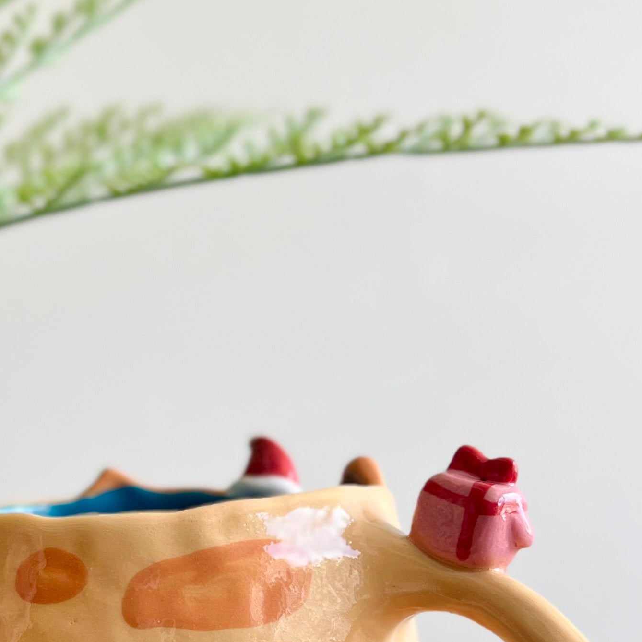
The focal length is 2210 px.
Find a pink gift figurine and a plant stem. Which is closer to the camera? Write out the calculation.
Pink gift figurine: pixel (473, 512), depth ≈ 40.7 cm
Plant stem: pixel (103, 197), depth ≈ 54.4 cm
Depths: 40.7 < 54.4
Closer to the camera: pink gift figurine
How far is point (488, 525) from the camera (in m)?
0.407
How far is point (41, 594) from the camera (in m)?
0.420
